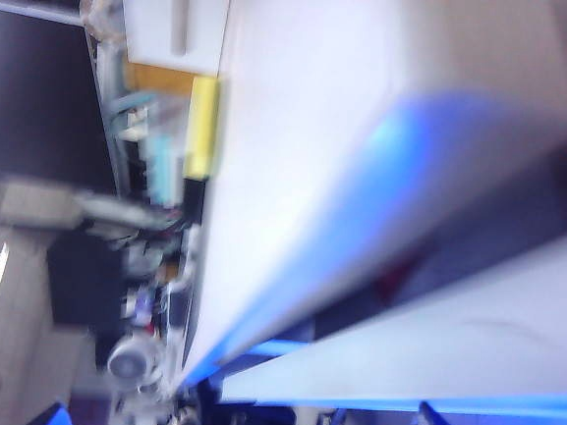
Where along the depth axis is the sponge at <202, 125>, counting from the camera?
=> I'd say 19.9 inches.
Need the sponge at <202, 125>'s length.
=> About 4.6 inches, I think.
